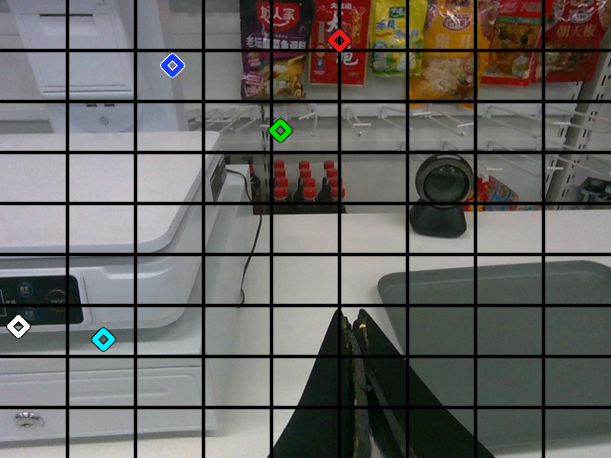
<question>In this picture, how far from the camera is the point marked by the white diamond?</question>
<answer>approx. 26.0 cm</answer>
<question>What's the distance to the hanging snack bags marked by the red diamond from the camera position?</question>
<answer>approx. 92.9 cm</answer>
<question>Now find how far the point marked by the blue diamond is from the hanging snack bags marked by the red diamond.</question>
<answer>approx. 52.0 cm</answer>
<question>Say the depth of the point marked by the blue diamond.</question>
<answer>approx. 54.5 cm</answer>
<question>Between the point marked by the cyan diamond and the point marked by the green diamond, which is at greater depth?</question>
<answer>the point marked by the green diamond</answer>
